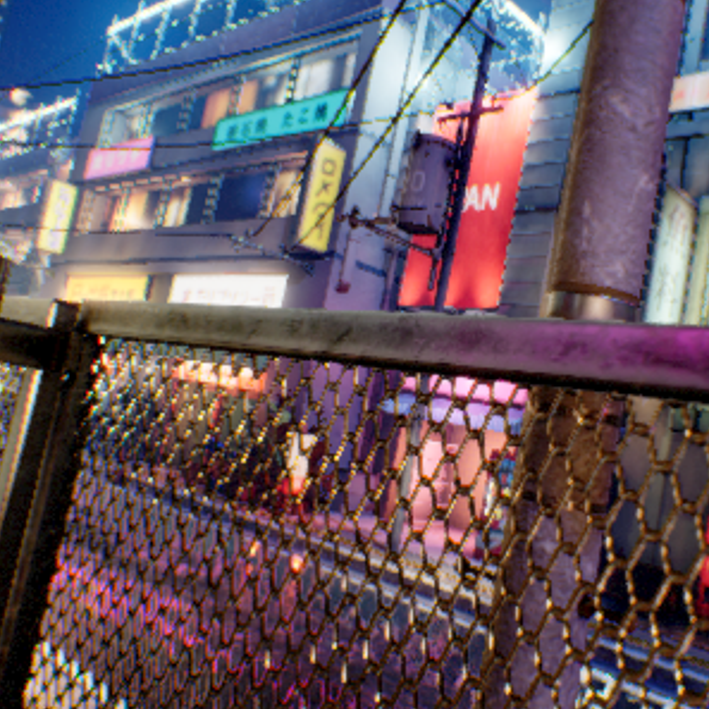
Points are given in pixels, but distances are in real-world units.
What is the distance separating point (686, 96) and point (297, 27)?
11252 mm

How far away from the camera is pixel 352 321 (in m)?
1.04

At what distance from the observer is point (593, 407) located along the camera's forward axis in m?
1.50

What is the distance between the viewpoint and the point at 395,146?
18321 mm

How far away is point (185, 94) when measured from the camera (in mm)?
25423

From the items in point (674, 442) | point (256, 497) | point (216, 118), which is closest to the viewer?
point (674, 442)

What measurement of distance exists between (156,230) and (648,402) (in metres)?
16.4

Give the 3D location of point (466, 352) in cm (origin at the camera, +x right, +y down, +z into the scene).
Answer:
(14, 0, 88)

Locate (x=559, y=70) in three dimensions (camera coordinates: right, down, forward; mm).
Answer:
(4358, -5969, 15517)

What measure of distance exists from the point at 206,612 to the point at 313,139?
11843mm

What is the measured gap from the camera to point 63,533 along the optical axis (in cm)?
168

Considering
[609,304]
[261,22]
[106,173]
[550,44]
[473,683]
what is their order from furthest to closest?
[106,173], [261,22], [550,44], [609,304], [473,683]

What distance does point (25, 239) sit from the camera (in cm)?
4324

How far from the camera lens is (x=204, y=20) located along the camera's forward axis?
157ft

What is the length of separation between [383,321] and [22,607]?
1.04 m

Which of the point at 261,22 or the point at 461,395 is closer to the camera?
the point at 461,395

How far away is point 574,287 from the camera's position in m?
1.54

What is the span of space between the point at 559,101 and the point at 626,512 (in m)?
8.40

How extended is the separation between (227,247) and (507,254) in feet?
27.3

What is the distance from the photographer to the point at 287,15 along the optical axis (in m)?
21.2

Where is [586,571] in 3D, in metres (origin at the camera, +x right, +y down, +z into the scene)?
(0.47, 0.44, 1.49)

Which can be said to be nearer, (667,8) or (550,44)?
(667,8)

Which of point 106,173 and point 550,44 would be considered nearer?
point 550,44
